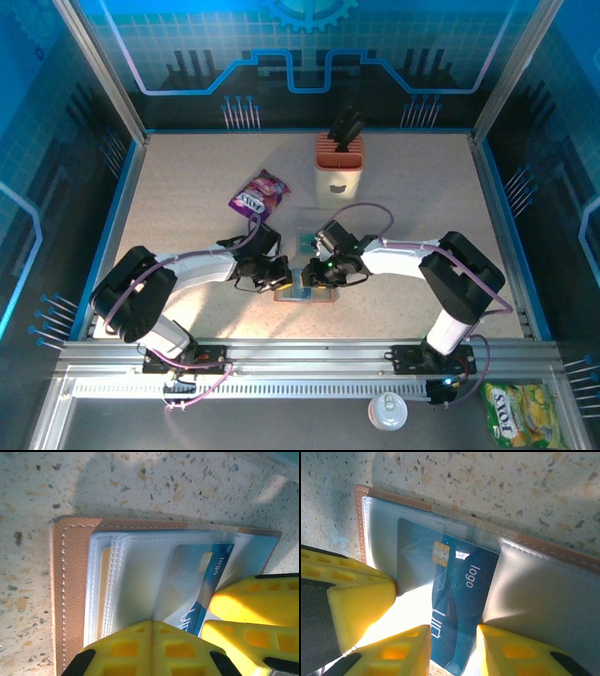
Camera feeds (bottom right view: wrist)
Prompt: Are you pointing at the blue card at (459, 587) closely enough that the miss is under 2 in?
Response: Yep.

